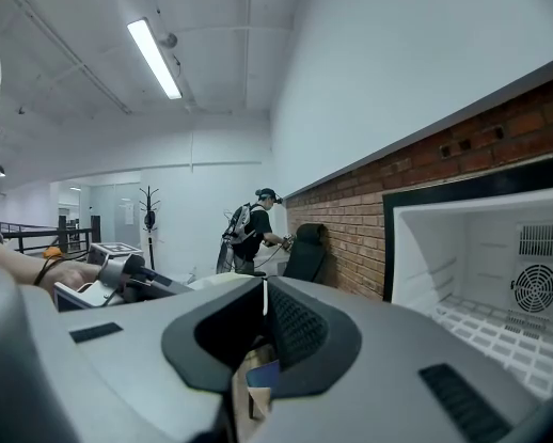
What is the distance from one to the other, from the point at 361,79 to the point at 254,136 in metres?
2.457

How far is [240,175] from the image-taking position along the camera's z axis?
264.6 cm

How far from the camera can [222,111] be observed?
2482mm

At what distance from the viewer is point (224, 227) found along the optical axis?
2.631 metres

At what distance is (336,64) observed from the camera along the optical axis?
0.601 m

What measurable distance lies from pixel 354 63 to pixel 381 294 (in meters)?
1.109

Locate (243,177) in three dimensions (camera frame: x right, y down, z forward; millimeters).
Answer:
(-555, -744, 2657)

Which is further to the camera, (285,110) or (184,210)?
(184,210)

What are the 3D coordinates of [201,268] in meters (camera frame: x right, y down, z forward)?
(-1.260, 0.823, 2.577)

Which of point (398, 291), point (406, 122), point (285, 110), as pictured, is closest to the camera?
point (398, 291)

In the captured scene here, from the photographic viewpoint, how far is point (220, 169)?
2581 mm

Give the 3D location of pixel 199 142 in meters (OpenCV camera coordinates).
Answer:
(-1.374, -1.383, 2.471)

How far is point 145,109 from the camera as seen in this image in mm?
2179

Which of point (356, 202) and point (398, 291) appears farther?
point (356, 202)

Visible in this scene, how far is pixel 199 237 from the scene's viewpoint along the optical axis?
2555 millimetres

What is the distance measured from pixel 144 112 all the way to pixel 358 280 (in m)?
4.189

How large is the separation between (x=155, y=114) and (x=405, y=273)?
3.902m

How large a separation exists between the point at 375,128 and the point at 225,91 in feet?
8.705

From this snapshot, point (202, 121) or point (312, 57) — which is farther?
point (202, 121)

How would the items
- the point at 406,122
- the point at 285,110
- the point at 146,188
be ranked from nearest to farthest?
1. the point at 406,122
2. the point at 285,110
3. the point at 146,188

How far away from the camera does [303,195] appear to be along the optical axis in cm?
179.7

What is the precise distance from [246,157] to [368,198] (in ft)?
7.628

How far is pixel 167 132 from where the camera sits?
2.342m
